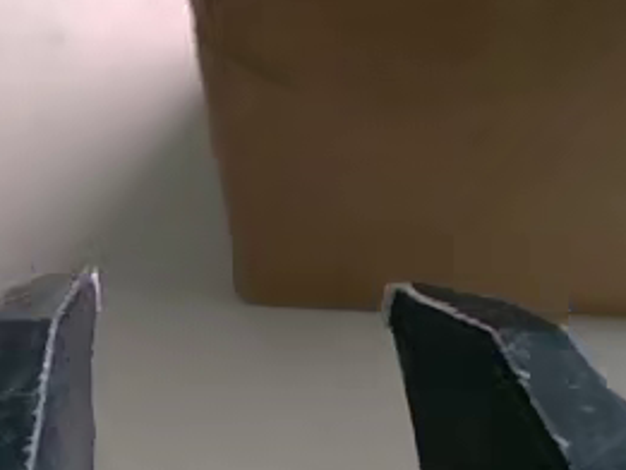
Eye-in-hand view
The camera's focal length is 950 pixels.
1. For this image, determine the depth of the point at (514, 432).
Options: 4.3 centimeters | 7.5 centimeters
7.5 centimeters
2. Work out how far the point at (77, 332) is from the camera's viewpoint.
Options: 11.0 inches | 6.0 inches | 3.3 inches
3.3 inches
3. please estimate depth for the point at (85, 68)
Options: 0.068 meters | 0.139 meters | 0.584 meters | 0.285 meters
0.285 meters
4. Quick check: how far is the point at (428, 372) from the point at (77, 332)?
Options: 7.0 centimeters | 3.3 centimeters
3.3 centimeters
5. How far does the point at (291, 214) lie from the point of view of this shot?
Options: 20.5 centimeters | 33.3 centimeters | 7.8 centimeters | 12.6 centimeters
20.5 centimeters
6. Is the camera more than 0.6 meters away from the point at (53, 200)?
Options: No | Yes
No
